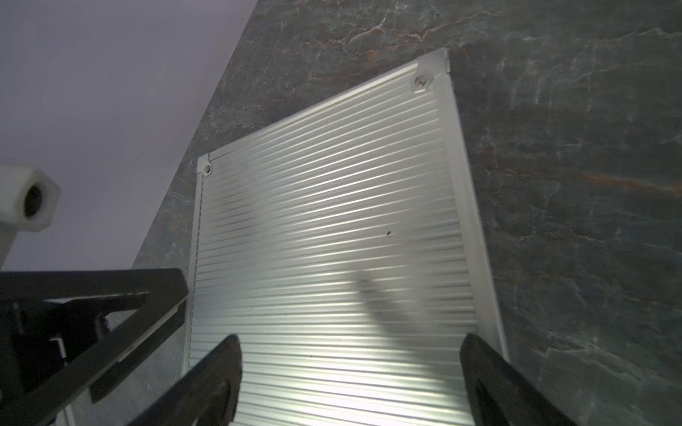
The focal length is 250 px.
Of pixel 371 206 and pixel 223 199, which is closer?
pixel 371 206

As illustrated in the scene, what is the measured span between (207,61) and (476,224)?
16.42 inches

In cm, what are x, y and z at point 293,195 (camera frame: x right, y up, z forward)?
(-3.0, 1.1, 16.1)

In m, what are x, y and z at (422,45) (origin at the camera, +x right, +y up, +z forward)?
(0.068, 0.130, 0.205)

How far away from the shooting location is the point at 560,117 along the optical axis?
5.88 inches

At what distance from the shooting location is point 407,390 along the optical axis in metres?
0.11

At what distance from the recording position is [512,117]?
0.16 meters

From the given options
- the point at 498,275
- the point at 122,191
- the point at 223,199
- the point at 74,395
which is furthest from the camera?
the point at 122,191

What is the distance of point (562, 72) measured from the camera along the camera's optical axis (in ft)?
0.50

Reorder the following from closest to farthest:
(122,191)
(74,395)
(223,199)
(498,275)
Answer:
(74,395), (498,275), (223,199), (122,191)

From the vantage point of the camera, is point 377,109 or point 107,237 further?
point 107,237

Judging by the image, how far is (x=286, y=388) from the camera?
14.3 centimetres

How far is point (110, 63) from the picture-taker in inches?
11.93

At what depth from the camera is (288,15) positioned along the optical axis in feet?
0.98

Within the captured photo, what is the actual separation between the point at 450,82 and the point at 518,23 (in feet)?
0.35

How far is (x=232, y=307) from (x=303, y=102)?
19.2 cm

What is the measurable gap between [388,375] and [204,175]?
0.20 meters

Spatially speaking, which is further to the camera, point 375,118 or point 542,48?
point 542,48

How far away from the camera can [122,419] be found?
317 mm

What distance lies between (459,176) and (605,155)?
10.0cm

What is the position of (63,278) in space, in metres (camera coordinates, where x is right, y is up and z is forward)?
(-0.129, -0.028, 0.122)

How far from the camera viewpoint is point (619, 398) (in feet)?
0.39

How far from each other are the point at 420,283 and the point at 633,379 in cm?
11.5
